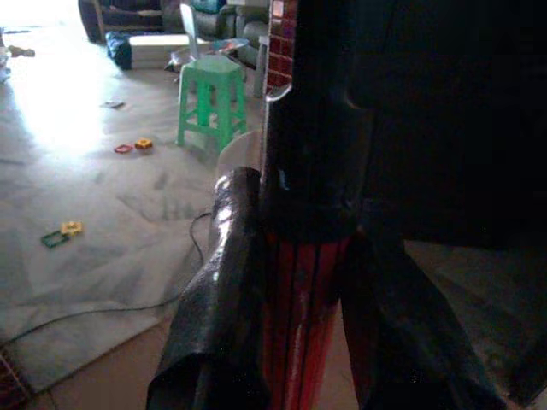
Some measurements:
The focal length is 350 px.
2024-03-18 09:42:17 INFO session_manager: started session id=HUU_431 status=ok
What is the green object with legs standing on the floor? A plastic stool
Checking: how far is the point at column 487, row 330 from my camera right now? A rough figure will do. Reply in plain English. From the viewpoint of this photo, the point at column 487, row 330 is 103 cm away.
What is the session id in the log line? HUU_431
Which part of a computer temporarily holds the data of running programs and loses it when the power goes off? RAM (main memory)
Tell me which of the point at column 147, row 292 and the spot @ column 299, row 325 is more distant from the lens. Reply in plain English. Between the point at column 147, row 292 and the spot @ column 299, row 325, the object deeper in the scene is the point at column 147, row 292.
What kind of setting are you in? I'm indoors in what looks like a living room, with a shiny, pale tiled or marble floor.
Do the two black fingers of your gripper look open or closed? Open, with the fingers spread apart
